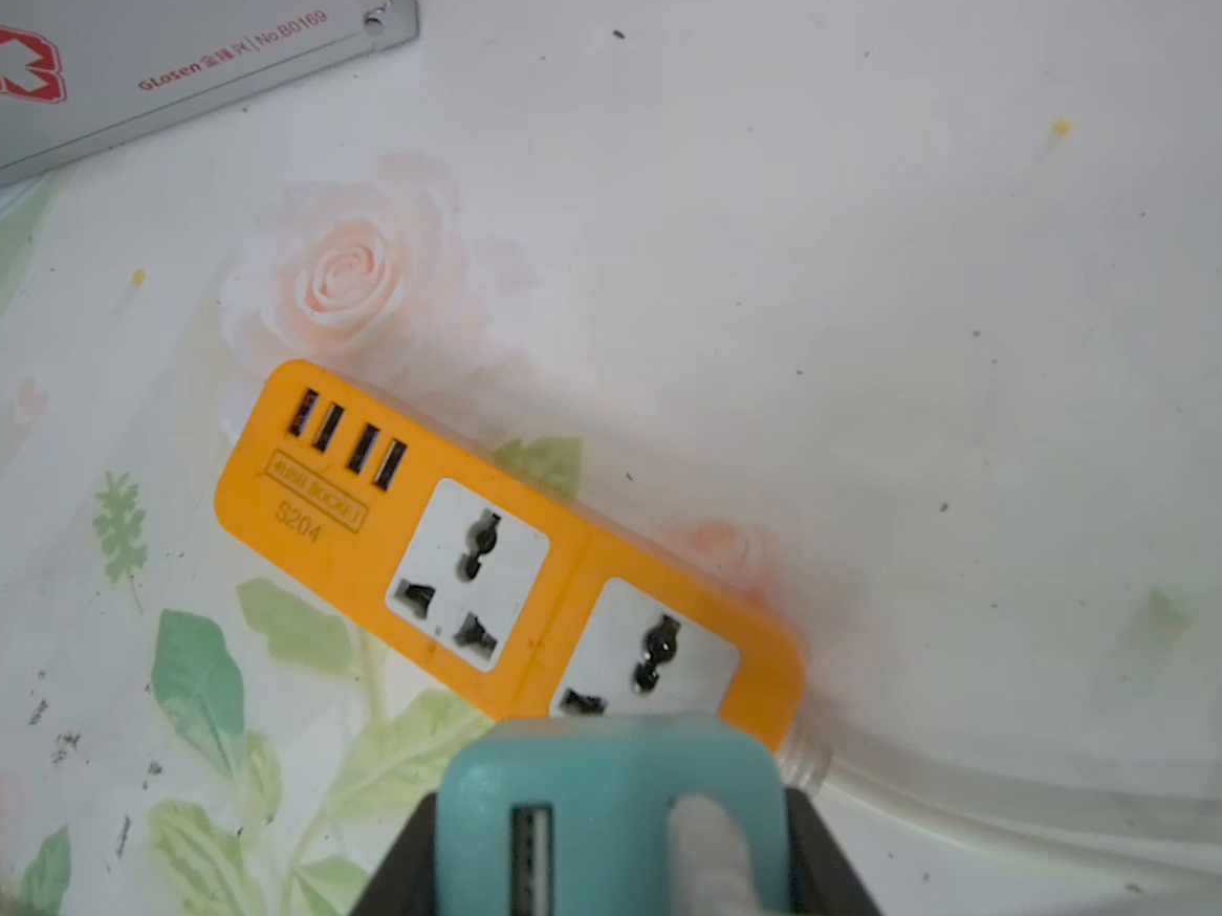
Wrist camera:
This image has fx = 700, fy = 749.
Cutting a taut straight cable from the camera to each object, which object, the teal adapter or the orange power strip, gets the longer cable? the orange power strip
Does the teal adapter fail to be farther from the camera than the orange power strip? yes
